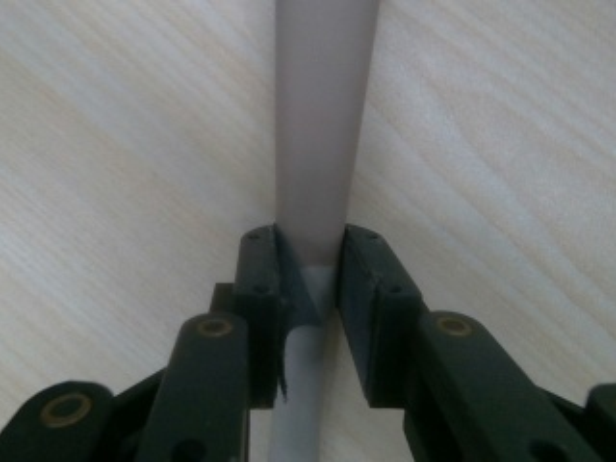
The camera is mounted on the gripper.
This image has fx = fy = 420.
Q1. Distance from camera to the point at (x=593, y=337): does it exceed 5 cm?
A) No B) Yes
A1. B

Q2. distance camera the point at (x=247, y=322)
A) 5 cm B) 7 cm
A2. B

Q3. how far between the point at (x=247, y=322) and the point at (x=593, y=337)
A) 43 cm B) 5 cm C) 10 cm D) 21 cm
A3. C

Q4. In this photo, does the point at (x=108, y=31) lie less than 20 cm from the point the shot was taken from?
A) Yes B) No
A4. A

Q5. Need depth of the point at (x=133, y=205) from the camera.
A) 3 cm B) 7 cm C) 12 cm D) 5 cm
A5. C

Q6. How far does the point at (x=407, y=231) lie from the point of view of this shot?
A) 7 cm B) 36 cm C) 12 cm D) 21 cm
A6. C

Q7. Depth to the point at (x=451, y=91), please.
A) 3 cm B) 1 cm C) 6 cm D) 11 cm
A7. D

